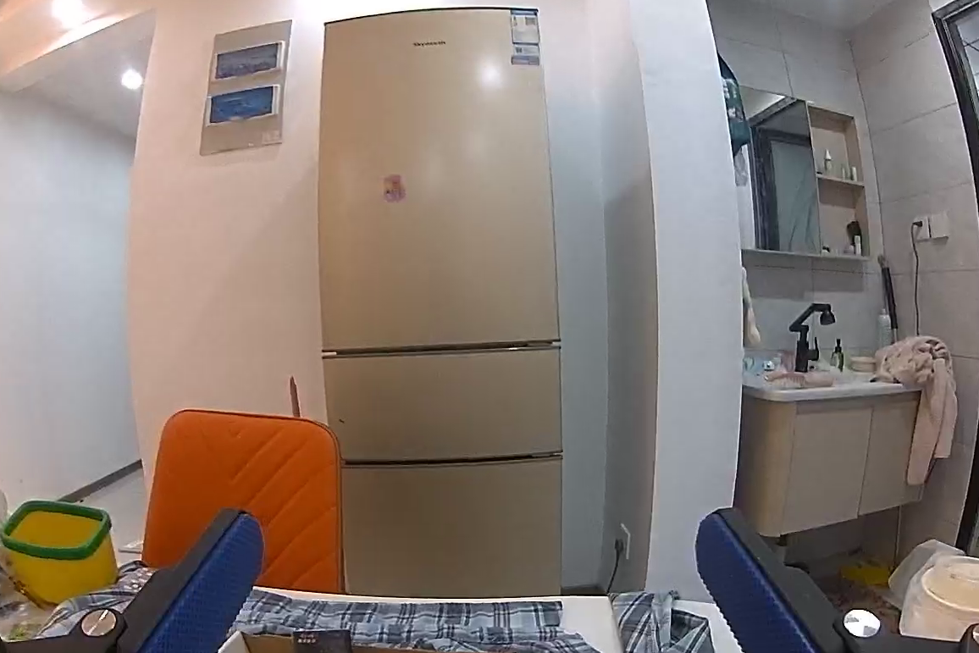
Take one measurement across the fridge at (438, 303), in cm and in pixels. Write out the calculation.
Real size ≈ 51.2 cm
Endpoints: (321, 308), (557, 299)
Apparent size = √((557 − 321)² + (308 − 299)²) = 236 px
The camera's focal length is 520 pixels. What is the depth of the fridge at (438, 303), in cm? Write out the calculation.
Depth = focal length × real size ÷ apparent size = 520 × 51.2 ÷ 236 = 112.8 cm
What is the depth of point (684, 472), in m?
1.219
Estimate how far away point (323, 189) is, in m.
1.072
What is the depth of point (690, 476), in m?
1.220
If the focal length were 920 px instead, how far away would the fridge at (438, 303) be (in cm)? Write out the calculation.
Depth = focal length × real size ÷ apparent size = 920 × 51.2 ÷ 236 = 199.6 cm
